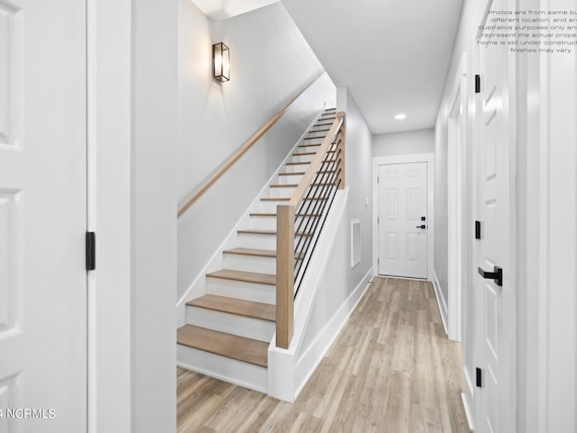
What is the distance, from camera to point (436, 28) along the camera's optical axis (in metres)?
2.22

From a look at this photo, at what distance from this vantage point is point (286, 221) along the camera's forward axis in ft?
6.03

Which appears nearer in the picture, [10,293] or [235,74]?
[10,293]

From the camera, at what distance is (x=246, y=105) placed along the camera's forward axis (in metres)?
3.35

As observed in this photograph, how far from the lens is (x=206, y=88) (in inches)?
108

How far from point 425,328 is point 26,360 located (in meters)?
3.10

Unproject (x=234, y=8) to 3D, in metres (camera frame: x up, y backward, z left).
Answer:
(1.95, -2.79, 0.50)

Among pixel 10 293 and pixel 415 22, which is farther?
pixel 415 22

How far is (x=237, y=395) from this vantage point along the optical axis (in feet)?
6.12

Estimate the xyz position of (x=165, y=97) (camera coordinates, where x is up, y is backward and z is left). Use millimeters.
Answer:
(389, -976, 402)

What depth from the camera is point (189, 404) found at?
5.85 feet

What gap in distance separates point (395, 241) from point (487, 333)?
3830mm

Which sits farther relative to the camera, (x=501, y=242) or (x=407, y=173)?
(x=407, y=173)

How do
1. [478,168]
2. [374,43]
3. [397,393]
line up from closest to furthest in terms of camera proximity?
[478,168] < [397,393] < [374,43]

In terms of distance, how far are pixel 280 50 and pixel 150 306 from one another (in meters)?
4.01

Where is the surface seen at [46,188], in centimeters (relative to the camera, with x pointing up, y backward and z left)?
(7, -72, 58)

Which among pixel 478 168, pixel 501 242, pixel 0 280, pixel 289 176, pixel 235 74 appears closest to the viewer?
pixel 0 280

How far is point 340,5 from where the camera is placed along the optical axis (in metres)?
2.02

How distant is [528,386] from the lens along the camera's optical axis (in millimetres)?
757

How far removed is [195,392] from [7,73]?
1.90m

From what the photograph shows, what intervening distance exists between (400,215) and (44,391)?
501cm

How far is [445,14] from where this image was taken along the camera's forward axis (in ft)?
6.76

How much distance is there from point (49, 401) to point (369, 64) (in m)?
3.11
